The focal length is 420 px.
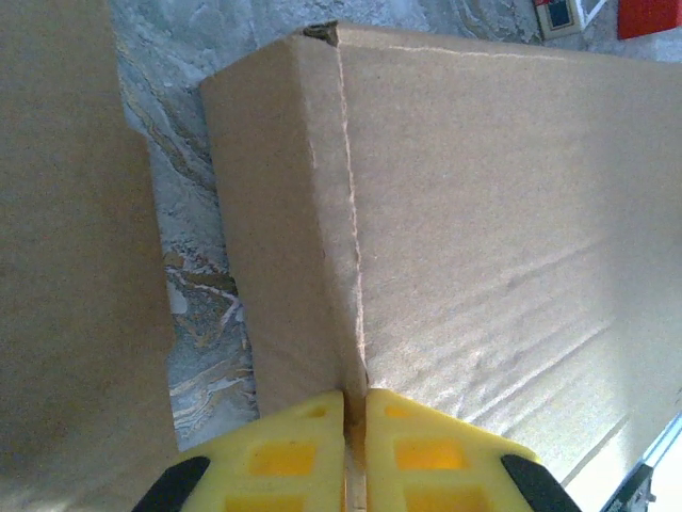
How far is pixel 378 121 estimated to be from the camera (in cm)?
8.8

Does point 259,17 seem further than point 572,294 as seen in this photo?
No

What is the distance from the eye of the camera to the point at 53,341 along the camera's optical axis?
96mm

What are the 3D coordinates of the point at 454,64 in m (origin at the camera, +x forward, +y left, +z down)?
(0.100, -0.026, -0.046)

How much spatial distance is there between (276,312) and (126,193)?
0.152 feet

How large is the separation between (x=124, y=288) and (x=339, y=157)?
0.209 feet

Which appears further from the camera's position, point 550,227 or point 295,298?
point 550,227

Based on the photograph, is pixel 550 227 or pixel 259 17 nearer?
pixel 259 17

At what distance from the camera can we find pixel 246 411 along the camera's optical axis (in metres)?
0.132

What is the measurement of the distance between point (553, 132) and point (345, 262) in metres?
0.088

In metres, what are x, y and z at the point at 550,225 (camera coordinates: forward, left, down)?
(0.136, -0.067, -0.010)

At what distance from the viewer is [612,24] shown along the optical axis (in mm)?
243

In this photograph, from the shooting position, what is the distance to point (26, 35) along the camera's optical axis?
0.085 m

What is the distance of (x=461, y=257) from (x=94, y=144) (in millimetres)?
93

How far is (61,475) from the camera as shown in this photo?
101mm

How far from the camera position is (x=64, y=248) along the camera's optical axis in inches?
3.72

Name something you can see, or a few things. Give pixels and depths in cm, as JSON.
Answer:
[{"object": "box", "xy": [480, 213], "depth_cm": 11.3}]

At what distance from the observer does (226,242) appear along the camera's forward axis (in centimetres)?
11.7
